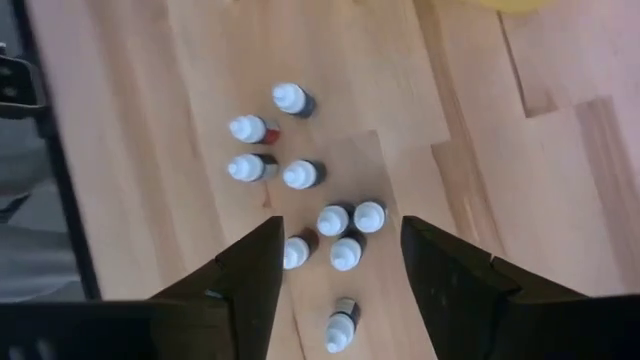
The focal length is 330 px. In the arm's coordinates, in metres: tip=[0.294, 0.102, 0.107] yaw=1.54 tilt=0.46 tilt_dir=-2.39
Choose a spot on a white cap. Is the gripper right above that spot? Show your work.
White cap: pixel (370, 216)
Where the gripper would land: (390, 199)
Error right in the image: about -0.006 m
Error up in the image: about -0.006 m
Image right, in the arm's axes = (cos(yaw), sin(yaw)) = (cos(1.54), sin(1.54)) = (0.031, 1.000)
Image up, in the arm's axes = (-sin(yaw), cos(yaw)) = (-1.000, 0.031)
Move = error right * image right + error up * image up = -0.006 * (0.031, 1.000) + (-0.006) * (-1.000, 0.031) = (0.006, -0.006) m
Target = tip + move = (0.294, 0.102) + (0.006, -0.006) = (0.300, 0.096) m
Distance to move = sqrt(0.006^2 + (-0.006)^2) = 0.008 m
Lined up (within 0.02 m)? 0.008 < 0.02, so yes
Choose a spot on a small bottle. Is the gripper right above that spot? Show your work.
Small bottle: pixel (252, 168)
Where the gripper would land: (390, 199)
Error right in the image: about -0.081 m
Error up in the image: about 0.022 m
Image right, in the arm's axes = (cos(yaw), sin(yaw)) = (cos(1.54), sin(1.54)) = (0.031, 1.000)
Image up, in the arm's axes = (-sin(yaw), cos(yaw)) = (-1.000, 0.031)
Move = error right * image right + error up * image up = -0.081 * (0.031, 1.000) + 0.022 * (-1.000, 0.031) = (-0.025, -0.080) m
Target = tip + move = (0.294, 0.102) + (-0.025, -0.080) = (0.269, 0.022) m
Distance to move = sqrt((-0.025)^2 + (-0.080)^2) = 0.084 m
Lined up (within 0.02 m)? 0.084 >= 0.02, so no
